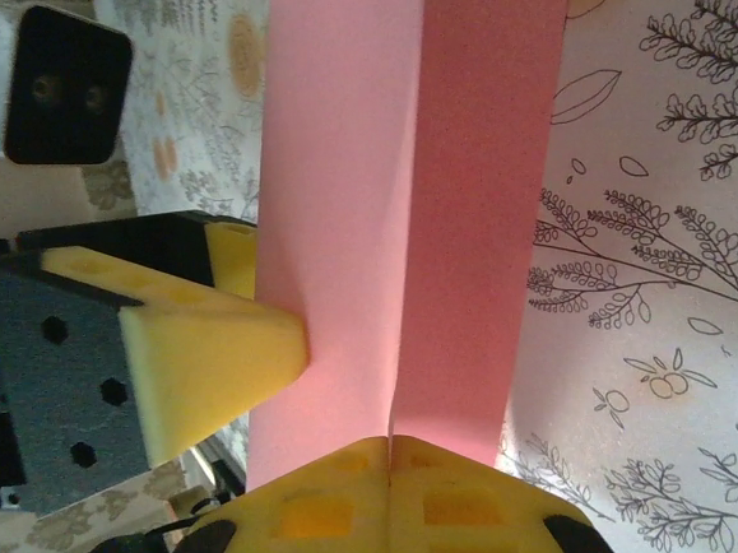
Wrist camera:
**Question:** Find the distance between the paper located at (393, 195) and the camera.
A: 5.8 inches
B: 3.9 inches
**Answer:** B

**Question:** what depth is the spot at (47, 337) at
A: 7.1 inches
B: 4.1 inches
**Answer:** B

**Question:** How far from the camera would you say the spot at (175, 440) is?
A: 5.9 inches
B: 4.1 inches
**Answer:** B

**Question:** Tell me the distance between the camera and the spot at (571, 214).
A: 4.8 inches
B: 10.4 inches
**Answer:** A

